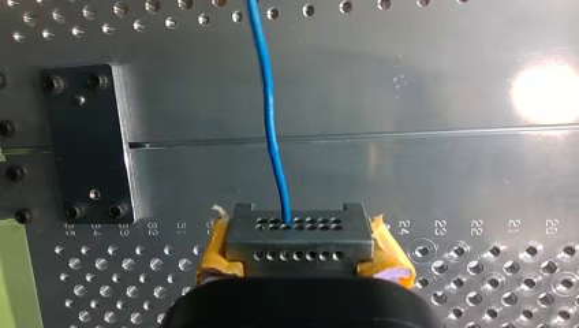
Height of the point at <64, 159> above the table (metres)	0.000
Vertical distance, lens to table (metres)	0.239
